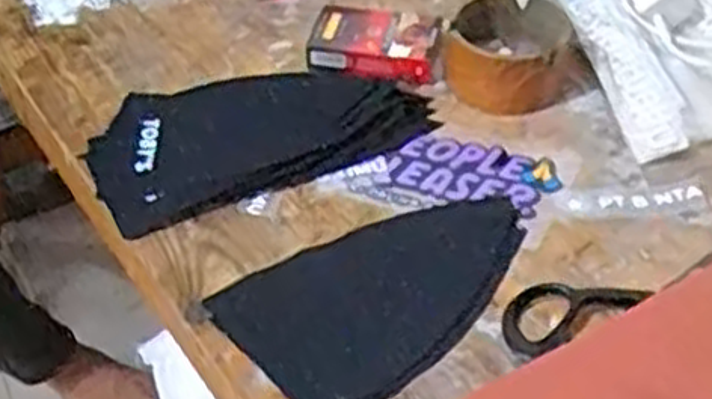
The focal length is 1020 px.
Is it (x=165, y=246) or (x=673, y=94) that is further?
(x=673, y=94)

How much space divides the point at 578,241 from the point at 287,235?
178mm

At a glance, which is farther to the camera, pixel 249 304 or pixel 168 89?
pixel 168 89

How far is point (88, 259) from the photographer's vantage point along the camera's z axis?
1485mm

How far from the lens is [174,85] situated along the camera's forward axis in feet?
2.488

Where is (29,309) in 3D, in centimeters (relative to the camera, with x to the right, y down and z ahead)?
(-43.0, 14.5, 132.5)

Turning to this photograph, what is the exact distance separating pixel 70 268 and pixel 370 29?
0.886 m

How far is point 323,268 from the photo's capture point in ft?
2.071

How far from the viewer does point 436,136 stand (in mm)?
705

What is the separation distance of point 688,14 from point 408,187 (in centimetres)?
24.5

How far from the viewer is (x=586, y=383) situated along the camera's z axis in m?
0.383

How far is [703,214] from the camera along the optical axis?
2.130 ft

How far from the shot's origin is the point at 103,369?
4.456ft

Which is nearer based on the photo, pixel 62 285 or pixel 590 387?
pixel 590 387

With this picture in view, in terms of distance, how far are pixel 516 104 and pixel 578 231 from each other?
11.9 cm

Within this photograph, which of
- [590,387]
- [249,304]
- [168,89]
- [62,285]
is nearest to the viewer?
[590,387]

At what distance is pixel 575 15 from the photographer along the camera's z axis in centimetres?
76.2

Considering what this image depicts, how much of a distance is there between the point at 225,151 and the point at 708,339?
37.8 centimetres

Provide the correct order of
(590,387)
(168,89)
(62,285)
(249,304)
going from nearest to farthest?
(590,387) < (249,304) < (168,89) < (62,285)

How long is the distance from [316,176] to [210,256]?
93 millimetres

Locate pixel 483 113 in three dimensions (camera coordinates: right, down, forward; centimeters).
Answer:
(8.9, -6.0, 72.3)

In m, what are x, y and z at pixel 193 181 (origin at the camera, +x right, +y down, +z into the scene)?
(-0.109, -0.012, 0.680)

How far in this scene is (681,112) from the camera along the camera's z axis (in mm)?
700
